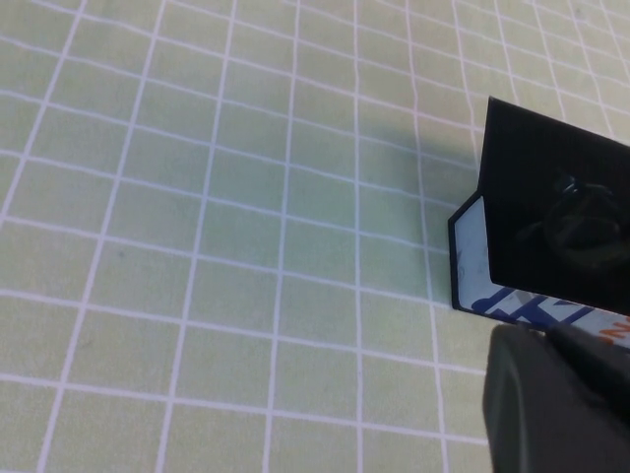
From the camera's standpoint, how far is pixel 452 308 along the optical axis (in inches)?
14.33

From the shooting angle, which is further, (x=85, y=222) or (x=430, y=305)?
(x=430, y=305)

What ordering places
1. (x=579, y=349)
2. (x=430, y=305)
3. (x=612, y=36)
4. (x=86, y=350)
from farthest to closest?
1. (x=612, y=36)
2. (x=430, y=305)
3. (x=86, y=350)
4. (x=579, y=349)

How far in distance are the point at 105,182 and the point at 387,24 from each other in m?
0.28

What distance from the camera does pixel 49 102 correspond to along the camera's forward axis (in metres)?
0.35

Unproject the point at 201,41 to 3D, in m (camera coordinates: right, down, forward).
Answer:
(-0.076, -0.141, 0.414)

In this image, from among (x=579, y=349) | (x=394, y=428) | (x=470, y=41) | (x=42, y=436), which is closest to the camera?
(x=579, y=349)

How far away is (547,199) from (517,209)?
0.077ft

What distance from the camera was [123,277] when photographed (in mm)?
308

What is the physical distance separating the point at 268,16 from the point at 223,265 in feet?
0.73

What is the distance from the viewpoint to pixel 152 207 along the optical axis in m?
0.33

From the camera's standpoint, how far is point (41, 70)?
0.36 meters

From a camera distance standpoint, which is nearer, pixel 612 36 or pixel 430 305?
pixel 430 305

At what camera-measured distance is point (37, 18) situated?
379 millimetres

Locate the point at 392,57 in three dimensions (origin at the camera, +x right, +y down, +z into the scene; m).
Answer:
(0.064, -0.149, 0.474)

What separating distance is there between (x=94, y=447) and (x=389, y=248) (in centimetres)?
20.1

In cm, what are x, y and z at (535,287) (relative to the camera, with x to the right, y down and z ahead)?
(13.0, 2.4, 34.7)

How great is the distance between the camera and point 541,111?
499 millimetres

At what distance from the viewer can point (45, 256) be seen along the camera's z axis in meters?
0.30

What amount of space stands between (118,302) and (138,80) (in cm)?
15.5

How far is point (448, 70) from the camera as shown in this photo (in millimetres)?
489

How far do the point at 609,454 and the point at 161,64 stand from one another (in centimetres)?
37.8
